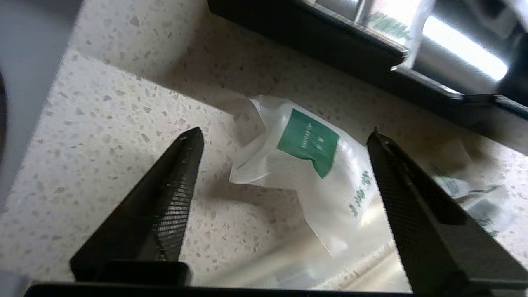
Input: open gripper how much for the green accent at column 308, row 139? A rough figure will do.
Output: about 3cm
Input: I want to know how far the white packet at column 305, row 158 is from the camera. A rough figure will do.
Output: about 12cm
